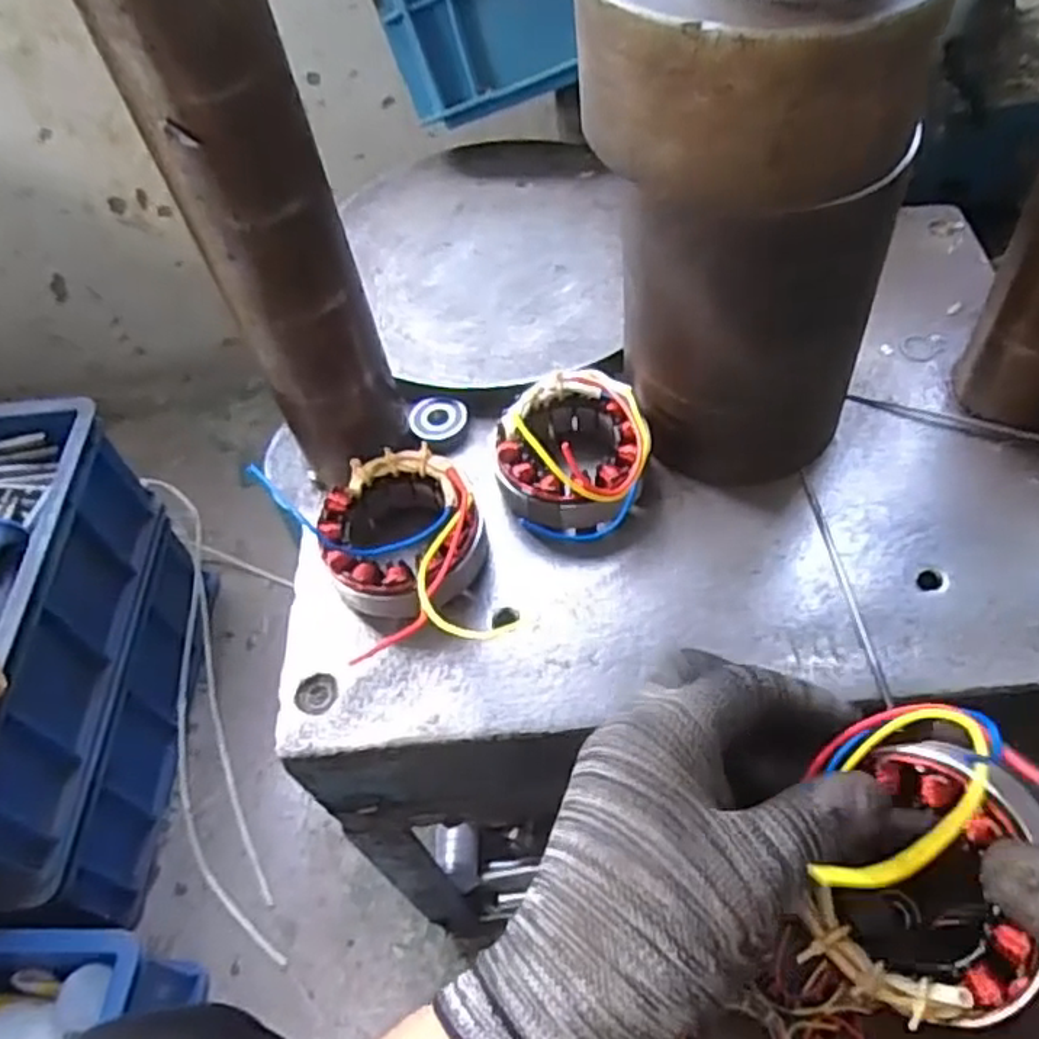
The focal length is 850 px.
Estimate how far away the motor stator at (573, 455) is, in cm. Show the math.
Opposite edges: (573, 370), (573, 543)
Real size ≈ 9.7 cm
Size in the image = 543 - 370 = 173 px
Distance = focal length × real size / size in the image = 850 × 9.7 / 173 = 47.7 cm
